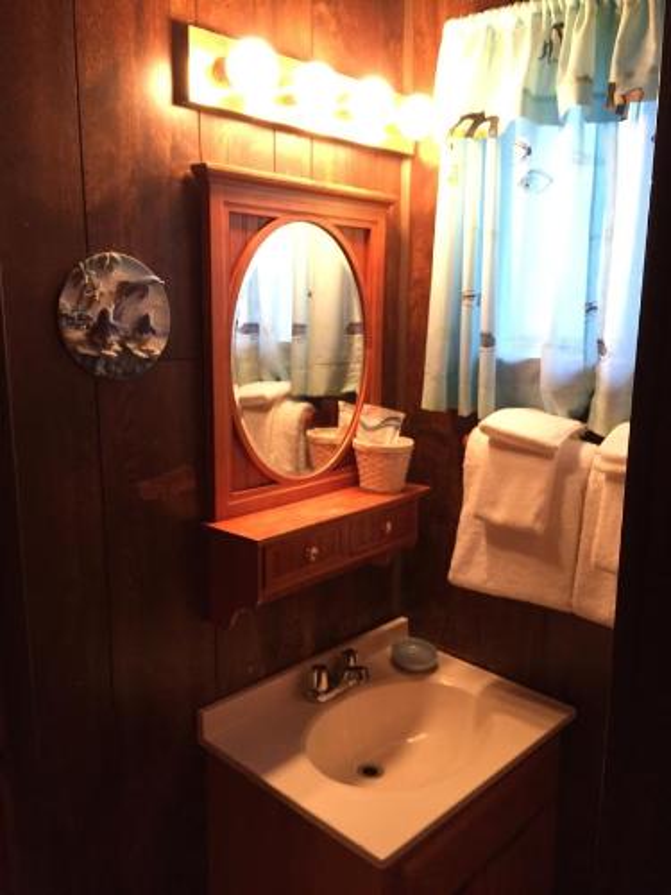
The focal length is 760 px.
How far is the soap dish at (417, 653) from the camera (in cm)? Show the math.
Edge pixels: (390, 655), (438, 655)
Physical size ≈ 12.6 cm
Apparent size = 438 - 390 = 48 px
Distance from the camera = focal length · physical size / apparent size = 760 · 12.6 / 48 = 199.5 cm
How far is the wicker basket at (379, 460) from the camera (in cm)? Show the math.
Edge pixels: (352, 445), (414, 445)
Physical size ≈ 14.8 cm
Apparent size = 414 - 352 = 62 px
Distance from the camera = focal length · physical size / apparent size = 760 · 14.8 / 62 = 181.4 cm
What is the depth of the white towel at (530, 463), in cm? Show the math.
Edge pixels: (530, 408), (530, 533)
Physical size ≈ 27.0 cm
Apparent size = 533 - 408 = 125 px
Distance from the camera = focal length · physical size / apparent size = 760 · 27.0 / 125 = 164.2 cm
